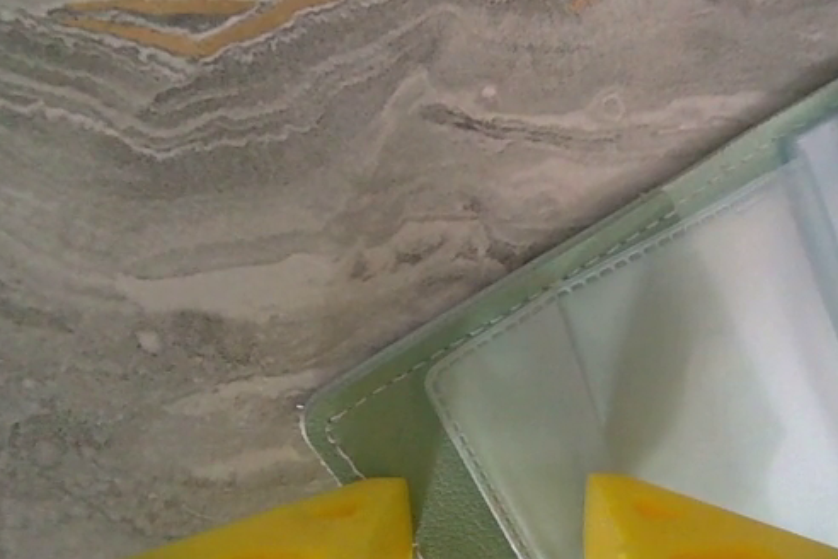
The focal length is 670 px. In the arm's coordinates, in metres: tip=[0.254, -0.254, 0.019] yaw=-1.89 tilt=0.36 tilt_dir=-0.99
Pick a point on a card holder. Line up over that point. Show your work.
Card holder: pixel (682, 362)
Going straight down, the gripper lands at: (487, 495)
Gap right in the picture: about 0.031 m
Gap up in the picture: about 0.018 m
Picture right, in the arm's axes = (cos(yaw), sin(yaw)) = (cos(-1.89), sin(-1.89)) = (-0.314, -0.949)
Picture up, in the arm's axes = (-sin(yaw), cos(yaw)) = (0.949, -0.314)
Move = gap right * picture right + gap up * picture up = 0.031 * (-0.314, -0.949) + 0.018 * (0.949, -0.314) = (0.007, -0.035) m
Goal = tip + move = (0.254, -0.254) + (0.007, -0.035) = (0.261, -0.289) m
Length of the move = sqrt(0.007^2 + (-0.035)^2) = 0.036 m
Lined up already (within 0.02 m)? 0.036 >= 0.02, so no
